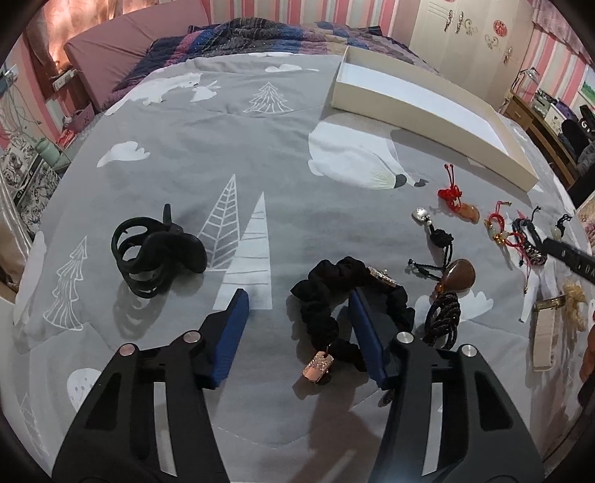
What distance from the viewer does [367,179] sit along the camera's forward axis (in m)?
0.18

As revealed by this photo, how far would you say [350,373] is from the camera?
107 millimetres

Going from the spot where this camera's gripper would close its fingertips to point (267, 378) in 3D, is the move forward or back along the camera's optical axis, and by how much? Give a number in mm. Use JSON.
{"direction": "back", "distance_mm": 27}

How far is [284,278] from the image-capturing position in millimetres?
132

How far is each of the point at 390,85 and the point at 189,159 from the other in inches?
12.90

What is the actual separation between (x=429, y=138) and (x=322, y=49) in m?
1.24

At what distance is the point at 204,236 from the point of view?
141 mm

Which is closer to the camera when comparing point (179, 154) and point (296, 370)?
point (296, 370)

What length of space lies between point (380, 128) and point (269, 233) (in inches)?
6.82

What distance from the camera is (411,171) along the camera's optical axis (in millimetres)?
188

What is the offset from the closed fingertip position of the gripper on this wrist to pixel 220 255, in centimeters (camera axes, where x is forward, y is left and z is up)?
(0.5, 4.6, 2.3)

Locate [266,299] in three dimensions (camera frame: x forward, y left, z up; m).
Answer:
(0.125, 0.017, -0.035)

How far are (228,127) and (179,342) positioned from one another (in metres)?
0.20

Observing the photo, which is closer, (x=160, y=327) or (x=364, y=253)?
(x=160, y=327)

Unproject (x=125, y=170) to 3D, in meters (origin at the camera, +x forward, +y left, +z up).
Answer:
(0.164, 0.159, 0.062)

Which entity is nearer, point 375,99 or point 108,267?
point 108,267

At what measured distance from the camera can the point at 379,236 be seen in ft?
0.49

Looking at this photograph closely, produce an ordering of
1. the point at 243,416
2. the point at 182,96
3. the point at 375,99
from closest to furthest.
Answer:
the point at 243,416
the point at 375,99
the point at 182,96

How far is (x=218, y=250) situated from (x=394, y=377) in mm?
117

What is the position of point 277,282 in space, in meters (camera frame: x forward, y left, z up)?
(0.130, 0.011, -0.026)

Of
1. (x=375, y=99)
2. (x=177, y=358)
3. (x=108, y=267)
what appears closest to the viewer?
(x=177, y=358)

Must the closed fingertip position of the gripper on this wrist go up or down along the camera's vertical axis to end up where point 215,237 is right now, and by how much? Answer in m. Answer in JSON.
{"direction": "up", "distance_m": 0.035}

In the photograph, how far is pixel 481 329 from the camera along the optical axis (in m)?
0.12

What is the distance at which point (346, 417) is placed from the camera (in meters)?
0.09

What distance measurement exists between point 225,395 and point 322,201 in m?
0.14

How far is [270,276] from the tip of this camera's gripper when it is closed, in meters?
0.02

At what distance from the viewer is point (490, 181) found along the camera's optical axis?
0.20 m
